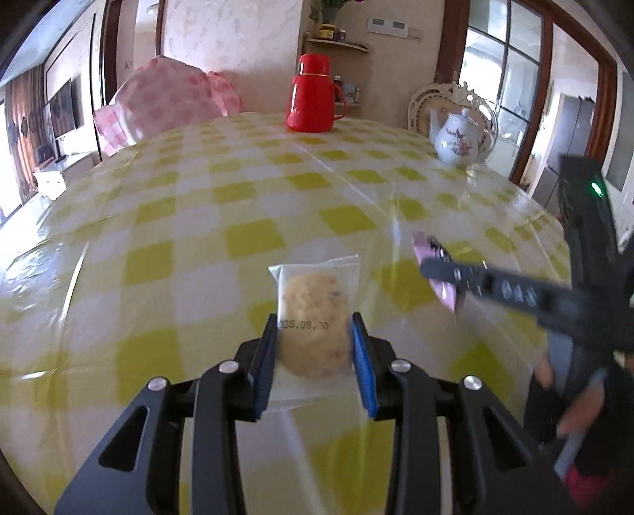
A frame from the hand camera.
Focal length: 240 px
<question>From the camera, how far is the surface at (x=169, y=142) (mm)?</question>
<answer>roughly 522 mm</answer>
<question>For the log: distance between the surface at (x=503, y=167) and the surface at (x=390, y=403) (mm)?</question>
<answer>roughly 2262 mm</answer>
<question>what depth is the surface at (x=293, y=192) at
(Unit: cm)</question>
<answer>roughly 32.1 cm</answer>
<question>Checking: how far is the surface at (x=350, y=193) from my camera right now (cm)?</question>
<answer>roughly 33.5 cm</answer>
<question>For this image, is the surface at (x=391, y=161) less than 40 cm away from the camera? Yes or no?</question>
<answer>no</answer>
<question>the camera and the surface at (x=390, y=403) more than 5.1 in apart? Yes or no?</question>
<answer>no</answer>
